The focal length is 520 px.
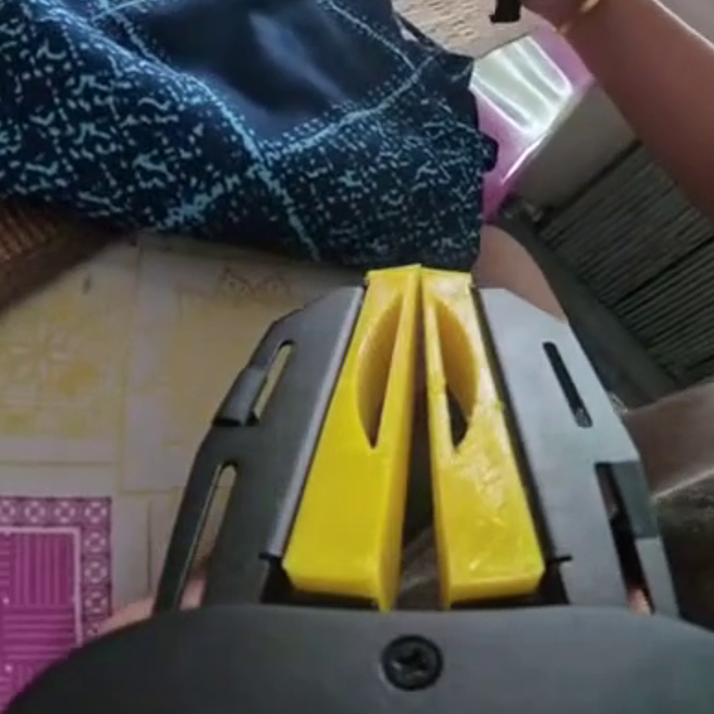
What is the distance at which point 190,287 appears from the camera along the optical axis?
10.03 inches

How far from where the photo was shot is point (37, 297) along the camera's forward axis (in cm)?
21.3

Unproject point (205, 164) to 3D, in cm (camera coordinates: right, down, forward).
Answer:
(-7.2, -8.6, 22.3)

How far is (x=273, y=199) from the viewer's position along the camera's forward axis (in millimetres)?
241

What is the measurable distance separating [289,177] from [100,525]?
0.18 m

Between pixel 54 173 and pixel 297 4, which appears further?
pixel 297 4

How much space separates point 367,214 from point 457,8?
0.54 meters

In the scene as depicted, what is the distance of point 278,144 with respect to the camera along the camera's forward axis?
0.24 m

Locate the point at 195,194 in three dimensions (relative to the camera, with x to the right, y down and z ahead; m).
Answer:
(-0.076, -0.073, 0.227)

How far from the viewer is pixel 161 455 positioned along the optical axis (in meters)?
0.22

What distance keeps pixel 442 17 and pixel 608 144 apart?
1.37m

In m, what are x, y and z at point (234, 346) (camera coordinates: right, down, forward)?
(-0.061, -0.004, 0.257)

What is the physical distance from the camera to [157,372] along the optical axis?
0.762 ft

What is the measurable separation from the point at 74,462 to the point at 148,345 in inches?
2.51

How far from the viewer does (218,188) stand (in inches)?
9.00

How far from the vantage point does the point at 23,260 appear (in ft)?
0.69

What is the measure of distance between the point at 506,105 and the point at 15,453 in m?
0.60

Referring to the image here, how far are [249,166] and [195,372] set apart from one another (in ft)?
0.33

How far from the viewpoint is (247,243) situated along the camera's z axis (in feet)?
0.84
